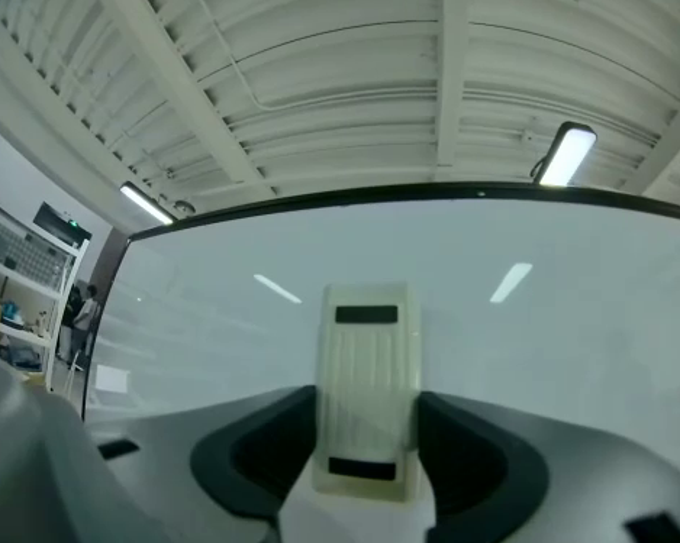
ok so the point at [392, 76] and the point at [424, 443], which one is further away from the camera in this shot -> the point at [392, 76]
Depth reading at the point at [426, 225] (centimetres)? -> 16.9 cm
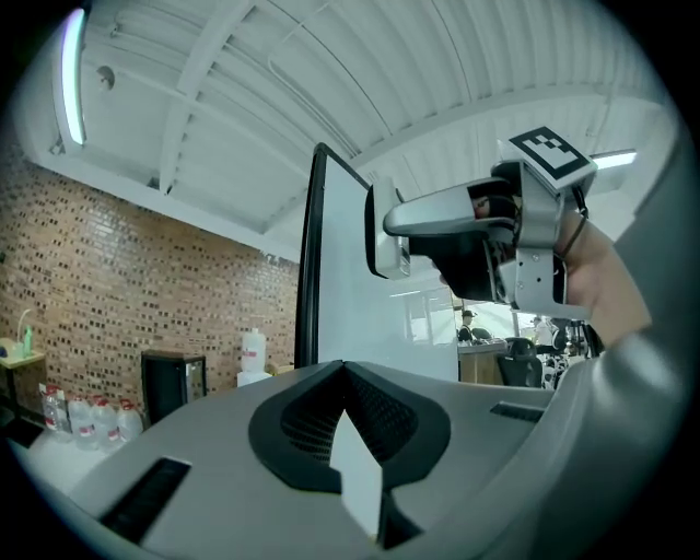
ok so the point at [474, 293] and the point at [194, 268], which one is further away from the camera in this shot -> the point at [194, 268]
Depth reading at the point at [354, 243] (centimetres)? -> 25.9 cm
